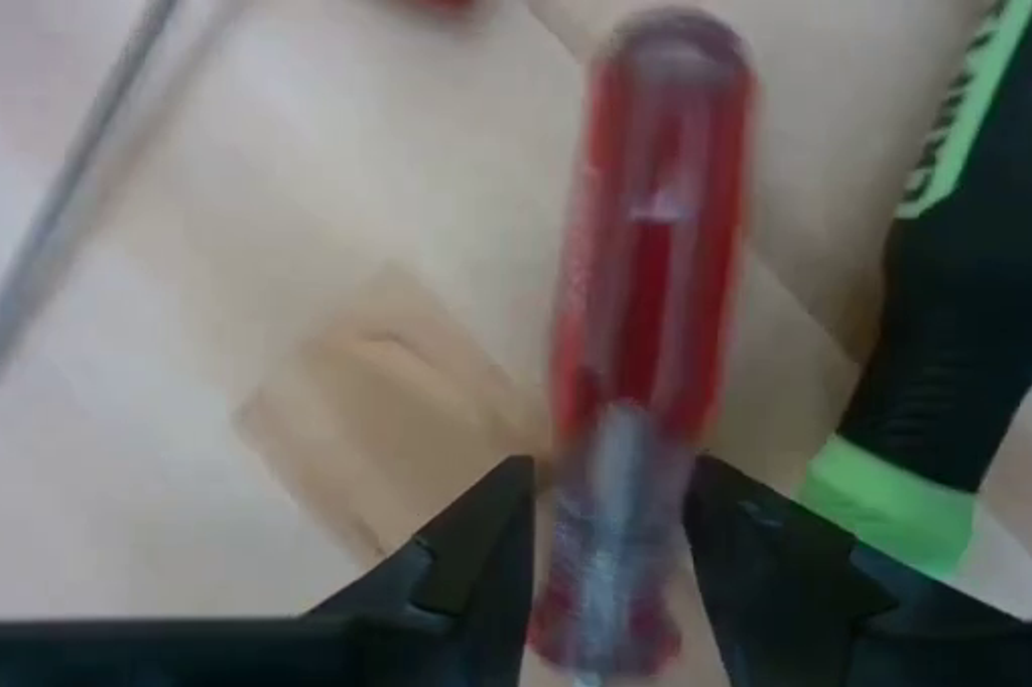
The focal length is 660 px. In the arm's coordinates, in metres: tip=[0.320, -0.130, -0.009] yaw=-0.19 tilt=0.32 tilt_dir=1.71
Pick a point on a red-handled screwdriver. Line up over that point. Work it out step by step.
Red-handled screwdriver: at (639, 303)
Going straight down, the gripper lands at: (614, 483)
Gap right in the image ≈ 0.004 m
Gap up in the image ≈ 0.029 m
Image right, in the arm's axes = (cos(yaw), sin(yaw)) = (cos(-0.19), sin(-0.19)) = (0.982, -0.189)
Image up, in the arm's axes = (-sin(yaw), cos(yaw)) = (0.189, 0.982)
Move = gap right * image right + gap up * image up = 0.004 * (0.982, -0.189) + 0.029 * (0.189, 0.982) = (0.009, 0.028) m
Target = tip + move = (0.320, -0.130) + (0.009, 0.028) = (0.329, -0.102) m
Distance to move = sqrt(0.009^2 + 0.028^2) = 0.029 m
Lined up to begin with (within 0.02 m)? 0.029 >= 0.02, so no
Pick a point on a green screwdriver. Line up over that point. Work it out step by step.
Green screwdriver: at (994, 262)
Going straight down, the gripper lands at: (614, 483)
Gap right in the image ≈ 0.048 m
Gap up in the image ≈ 0.033 m
Image right, in the arm's axes = (cos(yaw), sin(yaw)) = (cos(-0.19), sin(-0.19)) = (0.982, -0.189)
Image up, in the arm's axes = (-sin(yaw), cos(yaw)) = (0.189, 0.982)
Move = gap right * image right + gap up * image up = 0.048 * (0.982, -0.189) + 0.033 * (0.189, 0.982) = (0.053, 0.023) m
Target = tip + move = (0.320, -0.130) + (0.053, 0.023) = (0.373, -0.107) m
Distance to move = sqrt(0.053^2 + 0.023^2) = 0.058 m
Lined up to begin with (within 0.02 m)? 0.058 >= 0.02, so no
